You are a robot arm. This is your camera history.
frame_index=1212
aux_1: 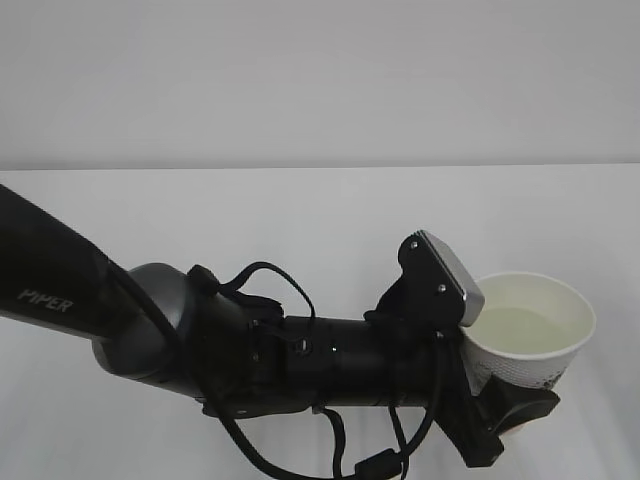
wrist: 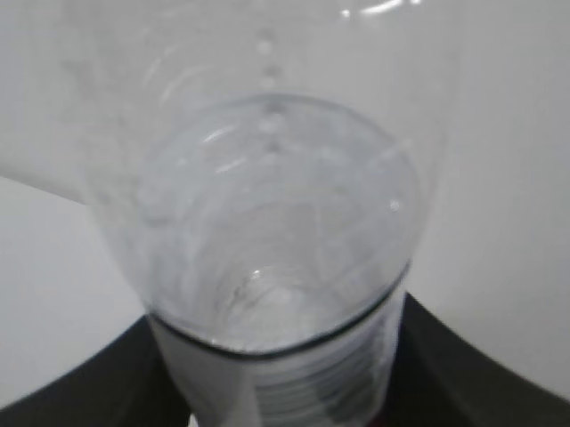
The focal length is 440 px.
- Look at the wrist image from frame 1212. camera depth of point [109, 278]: 16.6 inches
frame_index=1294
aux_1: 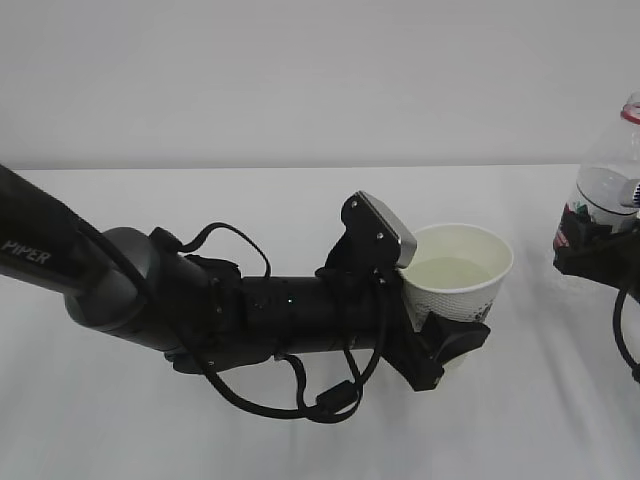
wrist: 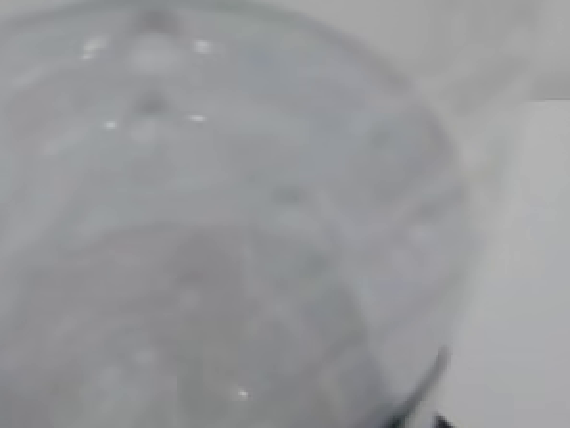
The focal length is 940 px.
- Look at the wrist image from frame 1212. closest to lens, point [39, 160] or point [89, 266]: point [89, 266]
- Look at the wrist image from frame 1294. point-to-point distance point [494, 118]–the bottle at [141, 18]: 5.2 inches
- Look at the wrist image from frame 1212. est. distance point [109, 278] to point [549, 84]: 18.0 inches
